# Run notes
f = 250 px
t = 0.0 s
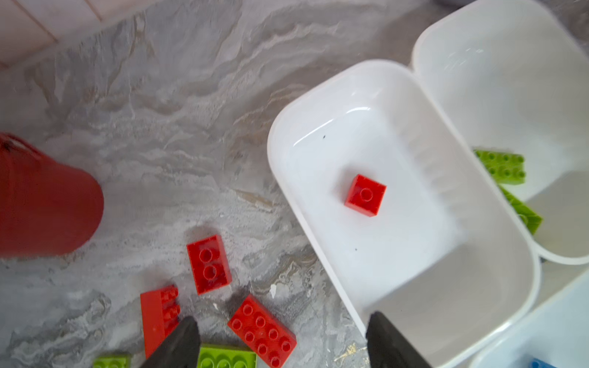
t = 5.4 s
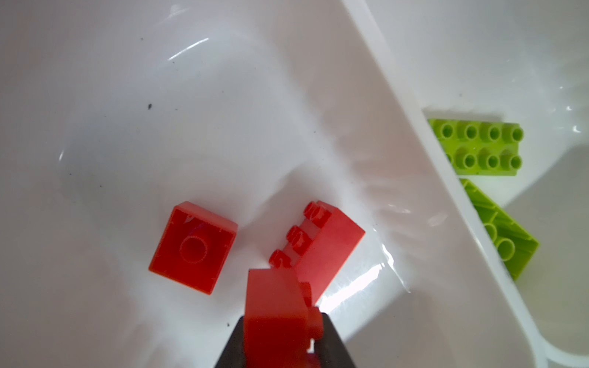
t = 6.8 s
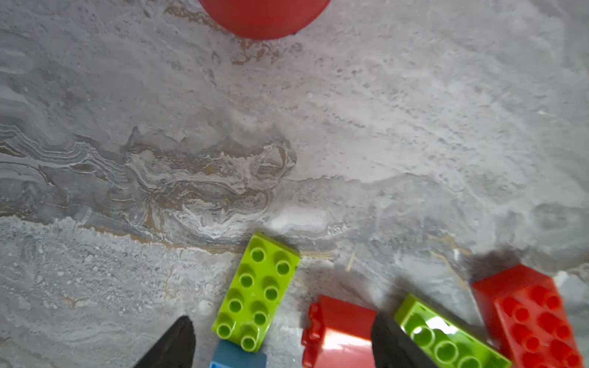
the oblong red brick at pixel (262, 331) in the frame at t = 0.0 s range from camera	238mm
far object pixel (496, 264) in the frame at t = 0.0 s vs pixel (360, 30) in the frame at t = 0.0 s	pixel (360, 30) in the frame at t = 0.0 s
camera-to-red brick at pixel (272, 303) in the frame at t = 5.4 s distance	73mm
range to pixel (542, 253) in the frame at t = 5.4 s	165mm
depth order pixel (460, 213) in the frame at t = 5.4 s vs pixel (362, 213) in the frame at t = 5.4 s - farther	pixel (362, 213) in the frame at t = 5.4 s
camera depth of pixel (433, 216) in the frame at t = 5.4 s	111mm
